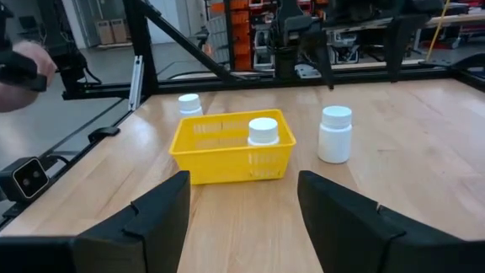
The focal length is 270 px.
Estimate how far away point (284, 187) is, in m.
0.341
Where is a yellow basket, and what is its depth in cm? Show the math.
Location: (210, 151)
Opposite edges: (169, 153), (295, 142)
Apparent span = sqrt((295 - 169)**2 + (153 - 142)**2) = 126 px
Real span ~ 15.2 cm
Distance from the camera = focal length * real span / apparent span = 270 * 15.2 / 126 = 32.6 cm
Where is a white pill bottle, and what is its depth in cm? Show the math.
Location: (336, 124)
Opposite edges: (332, 163), (337, 106)
Apparent span = sqrt((337 - 332)**2 + (163 - 106)**2) = 57 px
Real span ~ 7.7 cm
Distance from the camera = focal length * real span / apparent span = 270 * 7.7 / 57 = 36.5 cm
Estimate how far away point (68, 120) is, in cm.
291.9
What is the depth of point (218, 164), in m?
0.334
